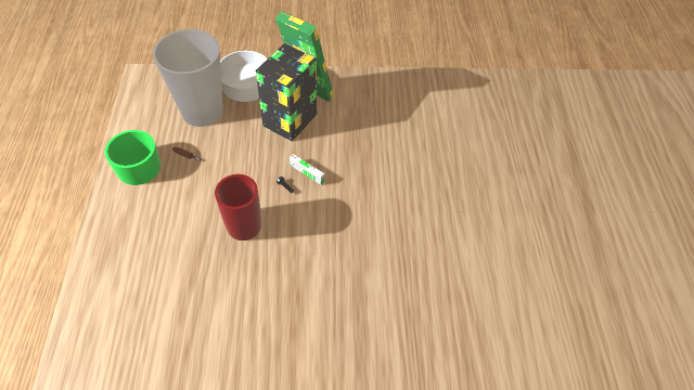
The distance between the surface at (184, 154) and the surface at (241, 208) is 6.8 in.
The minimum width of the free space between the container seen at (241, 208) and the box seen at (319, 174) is 3.3 in.
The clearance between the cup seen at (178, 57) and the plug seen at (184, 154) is 1.8 in.
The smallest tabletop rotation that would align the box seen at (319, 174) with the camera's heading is 57°.
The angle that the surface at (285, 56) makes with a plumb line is 90°.
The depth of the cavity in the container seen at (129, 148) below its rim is 1.4 in.
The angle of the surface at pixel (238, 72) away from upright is 90°.
